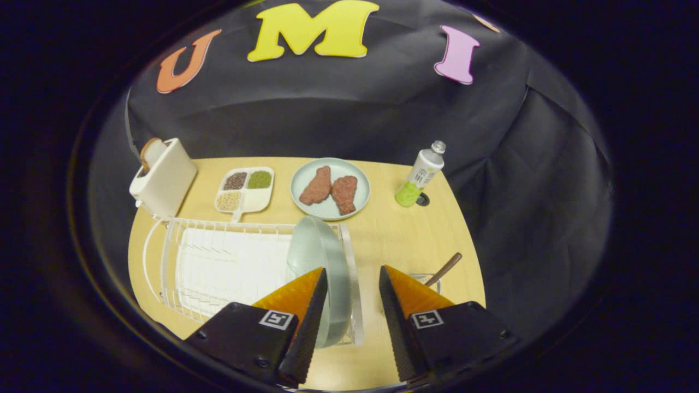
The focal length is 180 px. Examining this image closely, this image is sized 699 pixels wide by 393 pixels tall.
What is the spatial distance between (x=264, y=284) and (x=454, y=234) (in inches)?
19.77

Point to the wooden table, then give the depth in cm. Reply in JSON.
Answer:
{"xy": [382, 234], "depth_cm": 41.3}

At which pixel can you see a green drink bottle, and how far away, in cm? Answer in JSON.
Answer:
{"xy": [419, 174], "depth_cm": 37.2}

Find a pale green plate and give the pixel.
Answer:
[322,262]

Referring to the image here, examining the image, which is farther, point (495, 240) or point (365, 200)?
point (495, 240)

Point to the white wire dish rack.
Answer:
(219, 268)

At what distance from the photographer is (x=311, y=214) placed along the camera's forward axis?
39.6 cm

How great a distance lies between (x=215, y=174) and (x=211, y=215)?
195 millimetres

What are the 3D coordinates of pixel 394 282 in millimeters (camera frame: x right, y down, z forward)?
(28, 67, 112)

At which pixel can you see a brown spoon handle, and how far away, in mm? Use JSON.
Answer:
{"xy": [445, 269], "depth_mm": 229}

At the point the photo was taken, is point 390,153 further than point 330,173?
Yes

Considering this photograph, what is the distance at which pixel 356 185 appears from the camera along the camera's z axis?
0.481m

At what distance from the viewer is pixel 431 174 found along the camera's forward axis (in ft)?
1.191

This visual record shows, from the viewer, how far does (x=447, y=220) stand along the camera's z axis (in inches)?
18.36

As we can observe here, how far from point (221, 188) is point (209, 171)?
0.162 m

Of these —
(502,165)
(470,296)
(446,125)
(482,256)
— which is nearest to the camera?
(470,296)

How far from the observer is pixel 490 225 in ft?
2.289

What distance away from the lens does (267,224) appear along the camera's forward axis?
342mm

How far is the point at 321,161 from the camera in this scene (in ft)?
1.701

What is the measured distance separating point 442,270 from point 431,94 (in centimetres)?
58.9

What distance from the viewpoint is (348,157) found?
66.2cm

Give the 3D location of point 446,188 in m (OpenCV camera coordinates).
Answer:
(0.321, -0.050, 0.555)
